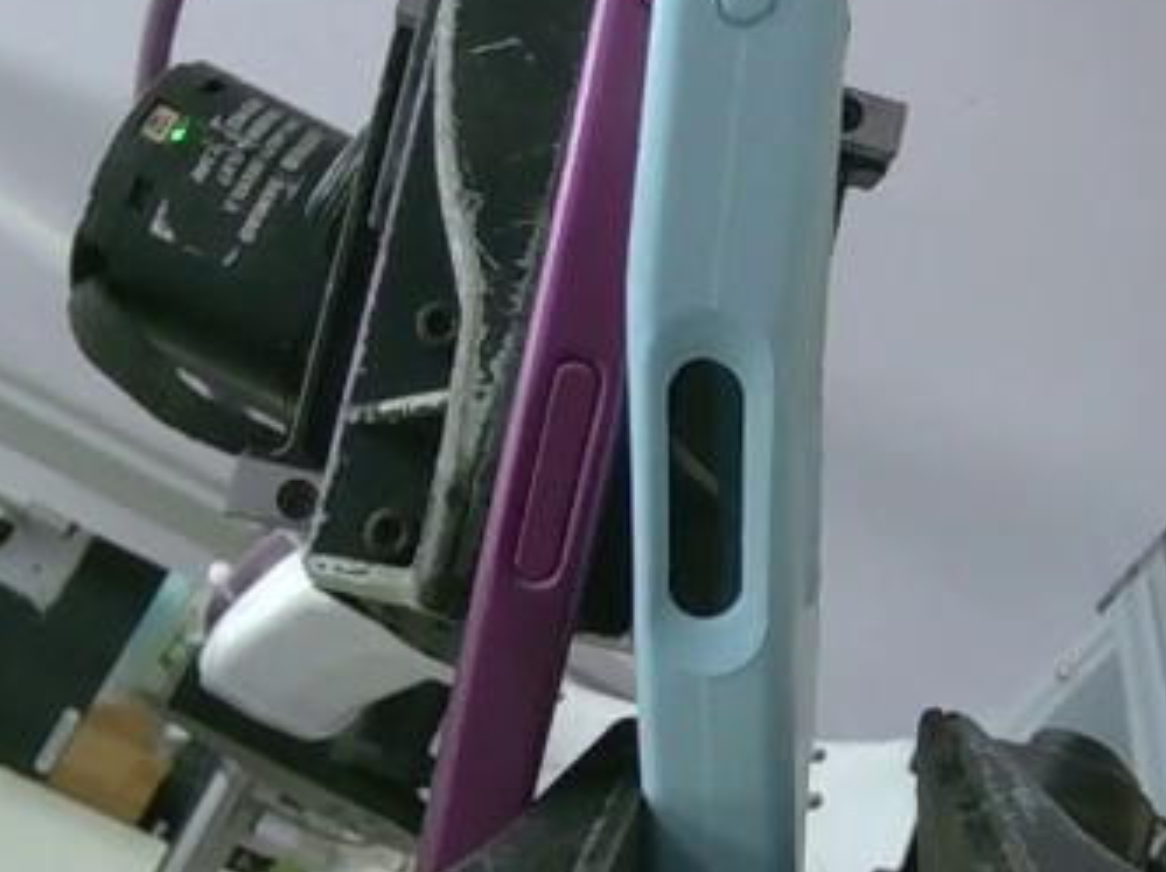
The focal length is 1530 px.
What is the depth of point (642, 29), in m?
0.107
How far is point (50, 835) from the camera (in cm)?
292.5
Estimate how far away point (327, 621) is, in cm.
46.2
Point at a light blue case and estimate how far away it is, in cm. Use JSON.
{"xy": [779, 61], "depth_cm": 9.4}
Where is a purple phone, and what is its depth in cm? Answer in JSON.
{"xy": [572, 428], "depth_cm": 11.0}
